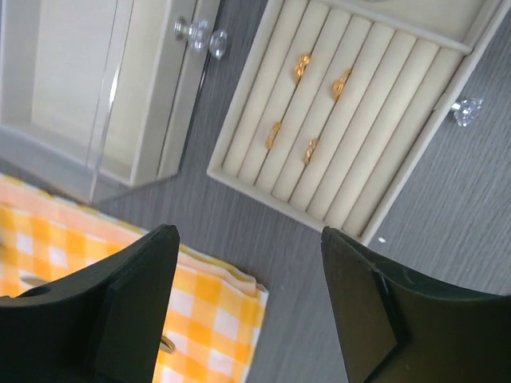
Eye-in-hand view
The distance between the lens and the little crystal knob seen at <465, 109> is 20cm.
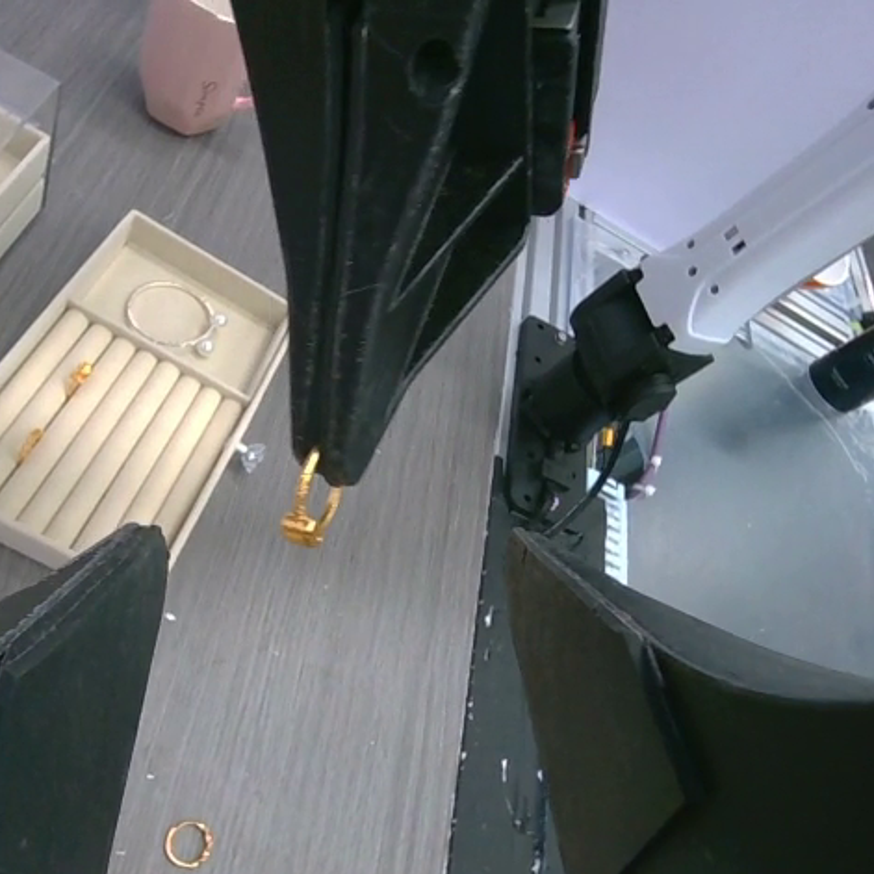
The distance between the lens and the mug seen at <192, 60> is 50cm.
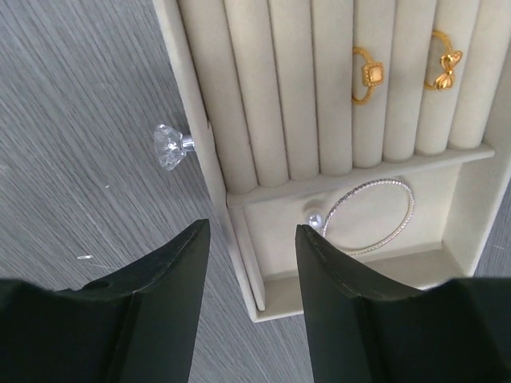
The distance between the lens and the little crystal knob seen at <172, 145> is 14cm.
